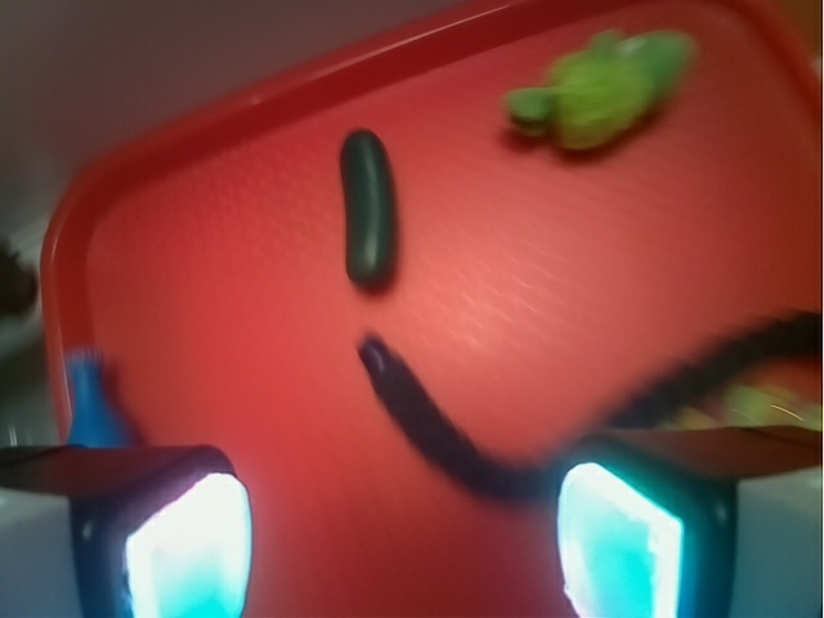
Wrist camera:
Q: Could you estimate how far the plastic pickle is from the camera in centimeters? Number only.
A: 19.5
Q: Depth estimate for the fuzzy green plush toy, please. Use centimeters. Number only.
A: 16.9
Q: how long is the thing, the plastic pickle
Use centimeters. Number only.
A: 7.8
Q: In the real world, how wide is the plastic pickle in centimeters? Number only.
A: 2.4
